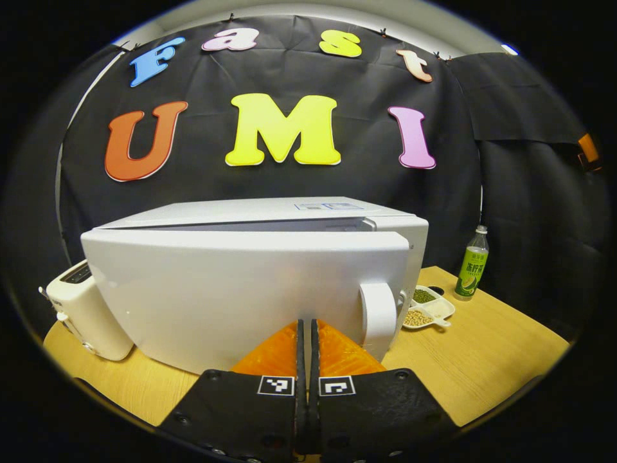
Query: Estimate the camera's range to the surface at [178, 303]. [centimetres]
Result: The depth is 12.8 cm.
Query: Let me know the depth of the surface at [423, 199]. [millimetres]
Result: Its depth is about 640 mm.
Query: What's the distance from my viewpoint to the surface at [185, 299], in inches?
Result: It's roughly 5.0 in from the lens.
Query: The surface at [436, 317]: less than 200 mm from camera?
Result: no
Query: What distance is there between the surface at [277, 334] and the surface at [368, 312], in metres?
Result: Best guess: 0.060 m.
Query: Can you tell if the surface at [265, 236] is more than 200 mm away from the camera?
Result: no
